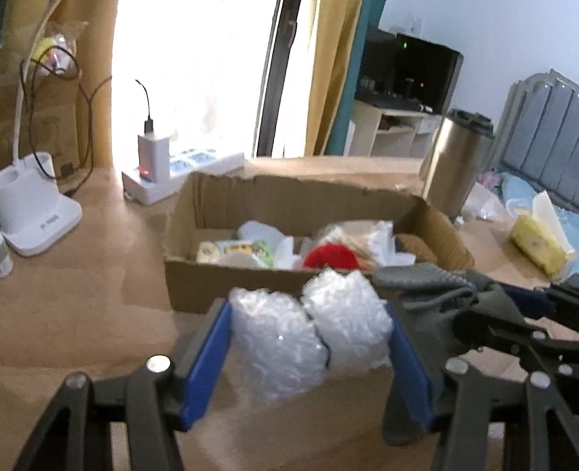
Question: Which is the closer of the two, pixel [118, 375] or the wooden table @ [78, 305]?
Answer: Pixel [118, 375]

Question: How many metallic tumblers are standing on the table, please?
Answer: There is one metallic tumbler on the table.

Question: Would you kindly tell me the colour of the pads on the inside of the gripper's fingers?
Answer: The pads on the gripper's fingers are blue.

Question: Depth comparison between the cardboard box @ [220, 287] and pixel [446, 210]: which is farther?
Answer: Pixel [446, 210]

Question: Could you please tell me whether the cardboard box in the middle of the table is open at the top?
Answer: Yes, it is.

